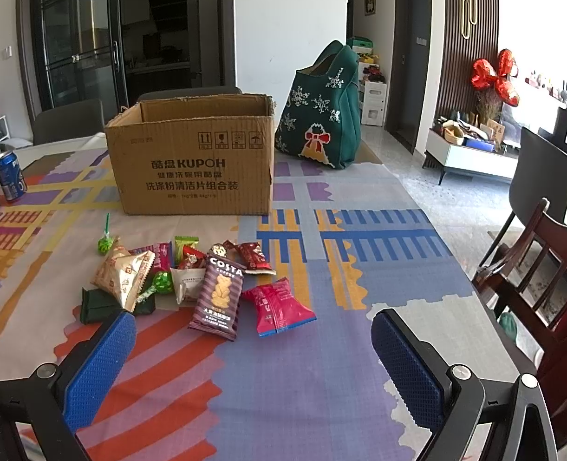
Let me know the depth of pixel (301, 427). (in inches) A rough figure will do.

7 in

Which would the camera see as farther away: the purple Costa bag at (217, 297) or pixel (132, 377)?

The purple Costa bag at (217, 297)

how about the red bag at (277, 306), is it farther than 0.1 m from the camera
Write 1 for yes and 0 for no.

1

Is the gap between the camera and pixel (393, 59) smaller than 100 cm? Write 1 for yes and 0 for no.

0

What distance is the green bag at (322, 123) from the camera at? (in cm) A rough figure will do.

49 cm

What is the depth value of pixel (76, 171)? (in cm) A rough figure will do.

53 cm

